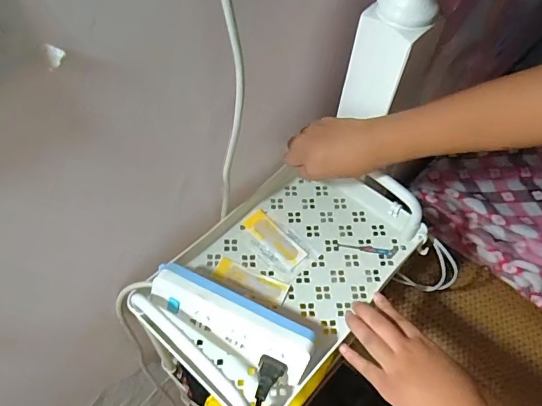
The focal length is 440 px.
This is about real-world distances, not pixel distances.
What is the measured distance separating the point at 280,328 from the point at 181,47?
10.88 inches

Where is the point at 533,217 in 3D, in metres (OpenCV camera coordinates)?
(0.438, 0.025, 0.734)

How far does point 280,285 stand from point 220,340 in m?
0.103

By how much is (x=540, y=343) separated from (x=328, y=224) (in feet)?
1.390

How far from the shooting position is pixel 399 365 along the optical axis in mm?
405

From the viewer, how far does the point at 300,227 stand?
57.0 centimetres

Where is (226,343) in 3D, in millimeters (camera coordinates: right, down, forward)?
(-46, 145, 451)

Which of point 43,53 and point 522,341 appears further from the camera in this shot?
point 522,341

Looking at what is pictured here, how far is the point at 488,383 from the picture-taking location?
2.231 ft

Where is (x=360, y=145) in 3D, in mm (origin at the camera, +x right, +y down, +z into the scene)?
(91, -59, 450)

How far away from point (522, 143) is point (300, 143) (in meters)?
0.224

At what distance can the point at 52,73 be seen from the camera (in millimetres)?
270

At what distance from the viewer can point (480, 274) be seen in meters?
0.751

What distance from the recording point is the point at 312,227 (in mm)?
570

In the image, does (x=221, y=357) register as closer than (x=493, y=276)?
Yes

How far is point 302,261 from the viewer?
1.771ft

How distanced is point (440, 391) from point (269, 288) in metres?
0.212

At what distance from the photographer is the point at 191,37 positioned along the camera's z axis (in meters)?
0.376

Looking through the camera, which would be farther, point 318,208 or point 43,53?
point 318,208

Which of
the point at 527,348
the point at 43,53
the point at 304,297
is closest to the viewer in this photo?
the point at 43,53

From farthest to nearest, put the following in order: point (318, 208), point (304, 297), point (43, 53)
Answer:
point (318, 208) → point (304, 297) → point (43, 53)

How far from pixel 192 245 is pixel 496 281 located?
21.03 inches

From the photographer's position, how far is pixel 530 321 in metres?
0.716
